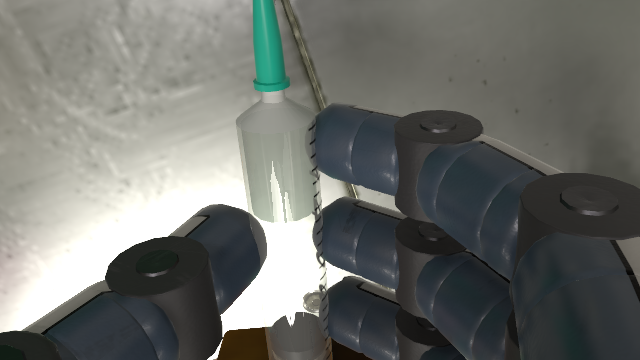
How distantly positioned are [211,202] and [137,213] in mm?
35

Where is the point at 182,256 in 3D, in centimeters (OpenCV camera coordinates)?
(-2.6, 1.5, 11.1)

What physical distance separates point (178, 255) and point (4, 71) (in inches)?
6.72

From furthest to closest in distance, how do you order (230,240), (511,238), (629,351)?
1. (230,240)
2. (511,238)
3. (629,351)

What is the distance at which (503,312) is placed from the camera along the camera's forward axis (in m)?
0.094

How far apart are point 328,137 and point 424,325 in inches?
1.82

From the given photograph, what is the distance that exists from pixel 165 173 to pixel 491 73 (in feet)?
0.496

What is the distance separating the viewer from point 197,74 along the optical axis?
0.795 ft

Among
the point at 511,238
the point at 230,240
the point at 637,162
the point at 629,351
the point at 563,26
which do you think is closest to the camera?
the point at 629,351

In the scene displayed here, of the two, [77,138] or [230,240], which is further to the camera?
[77,138]

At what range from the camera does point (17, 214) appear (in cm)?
26.5

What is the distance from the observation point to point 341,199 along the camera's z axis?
0.131 metres

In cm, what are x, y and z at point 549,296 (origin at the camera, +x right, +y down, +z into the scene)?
(2.6, 1.3, 6.5)

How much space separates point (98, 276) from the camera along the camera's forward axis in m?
0.284

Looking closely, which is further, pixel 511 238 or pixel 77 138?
pixel 77 138

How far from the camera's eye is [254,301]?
298mm

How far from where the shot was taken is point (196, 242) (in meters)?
0.115

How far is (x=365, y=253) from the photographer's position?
0.395 feet

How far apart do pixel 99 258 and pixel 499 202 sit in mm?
238

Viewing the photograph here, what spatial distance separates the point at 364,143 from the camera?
0.110m

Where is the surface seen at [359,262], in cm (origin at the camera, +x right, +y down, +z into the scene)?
(0.8, 1.7, 12.2)

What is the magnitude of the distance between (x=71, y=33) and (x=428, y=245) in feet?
0.602

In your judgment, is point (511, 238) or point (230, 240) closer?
point (511, 238)
